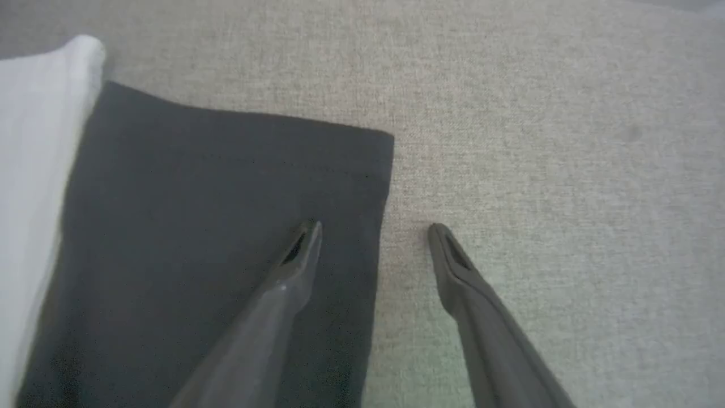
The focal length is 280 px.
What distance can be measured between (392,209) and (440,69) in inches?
2.81

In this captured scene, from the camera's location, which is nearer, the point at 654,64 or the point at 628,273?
the point at 628,273

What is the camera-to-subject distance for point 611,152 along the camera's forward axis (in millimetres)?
130

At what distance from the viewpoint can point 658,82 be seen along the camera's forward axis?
0.140 metres

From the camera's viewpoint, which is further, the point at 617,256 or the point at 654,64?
the point at 654,64

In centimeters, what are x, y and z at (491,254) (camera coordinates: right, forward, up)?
(5.2, 11.2, -2.1)

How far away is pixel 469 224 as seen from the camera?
0.108m

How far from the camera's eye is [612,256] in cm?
12.1

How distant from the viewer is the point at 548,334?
0.370ft

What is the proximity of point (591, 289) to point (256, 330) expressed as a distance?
13.5cm

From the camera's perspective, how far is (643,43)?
0.144 m

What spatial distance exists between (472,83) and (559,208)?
0.068m

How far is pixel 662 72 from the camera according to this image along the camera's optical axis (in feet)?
0.463

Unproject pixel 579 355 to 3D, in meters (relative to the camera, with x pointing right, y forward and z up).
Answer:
(0.090, 0.113, -0.064)

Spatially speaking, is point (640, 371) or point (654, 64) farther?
point (654, 64)

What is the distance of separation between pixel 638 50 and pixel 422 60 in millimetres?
124

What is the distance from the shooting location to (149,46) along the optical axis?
0.389 feet

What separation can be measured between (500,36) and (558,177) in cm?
7.5

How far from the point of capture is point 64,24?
0.121 meters

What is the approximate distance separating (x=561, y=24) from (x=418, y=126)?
106 mm

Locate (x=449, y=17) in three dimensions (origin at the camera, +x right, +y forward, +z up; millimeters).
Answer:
(43, 136, 92)
